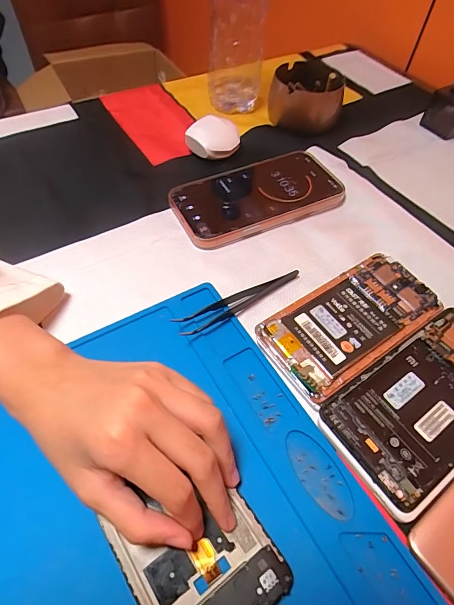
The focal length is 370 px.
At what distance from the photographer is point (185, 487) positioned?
18.0cm

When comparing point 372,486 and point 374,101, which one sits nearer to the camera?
point 372,486

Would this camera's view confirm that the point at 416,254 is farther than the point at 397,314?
Yes

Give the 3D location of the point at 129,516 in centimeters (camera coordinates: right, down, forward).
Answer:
(-4.9, 10.7, 18.7)

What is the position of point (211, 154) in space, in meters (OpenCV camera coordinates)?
(-0.016, -0.158, 0.396)

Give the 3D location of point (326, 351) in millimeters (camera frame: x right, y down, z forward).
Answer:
(72, 35, 267)

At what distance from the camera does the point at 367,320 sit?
28.5 centimetres

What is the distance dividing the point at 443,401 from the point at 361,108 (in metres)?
0.414

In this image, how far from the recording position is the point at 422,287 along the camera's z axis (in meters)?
0.300

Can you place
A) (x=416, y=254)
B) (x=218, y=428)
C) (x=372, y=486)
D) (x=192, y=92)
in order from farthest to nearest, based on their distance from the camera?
(x=192, y=92), (x=416, y=254), (x=372, y=486), (x=218, y=428)

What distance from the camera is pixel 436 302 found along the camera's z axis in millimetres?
295

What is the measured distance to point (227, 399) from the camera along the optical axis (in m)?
0.253

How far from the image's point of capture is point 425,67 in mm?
585

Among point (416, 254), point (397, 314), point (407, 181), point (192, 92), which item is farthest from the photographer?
point (192, 92)

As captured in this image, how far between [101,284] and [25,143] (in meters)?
0.252

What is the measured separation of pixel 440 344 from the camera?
0.886ft

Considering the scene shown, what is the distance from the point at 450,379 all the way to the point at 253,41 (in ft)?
1.337

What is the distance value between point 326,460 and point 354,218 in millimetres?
229

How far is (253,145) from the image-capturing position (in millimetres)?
450

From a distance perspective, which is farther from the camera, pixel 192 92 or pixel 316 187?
pixel 192 92

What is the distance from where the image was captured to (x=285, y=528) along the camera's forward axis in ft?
0.693

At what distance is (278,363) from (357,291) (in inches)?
3.66

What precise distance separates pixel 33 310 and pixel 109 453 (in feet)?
0.471
